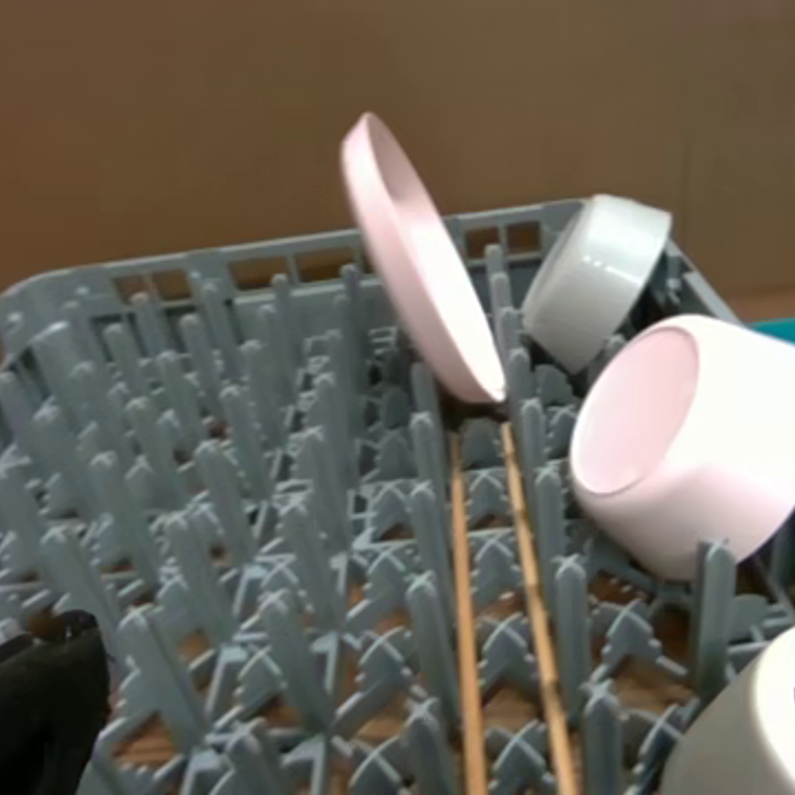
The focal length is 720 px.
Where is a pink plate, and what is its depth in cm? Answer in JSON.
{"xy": [411, 268], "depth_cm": 34.8}
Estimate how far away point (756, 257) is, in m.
0.60
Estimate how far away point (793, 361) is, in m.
0.29
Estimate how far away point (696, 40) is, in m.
0.51
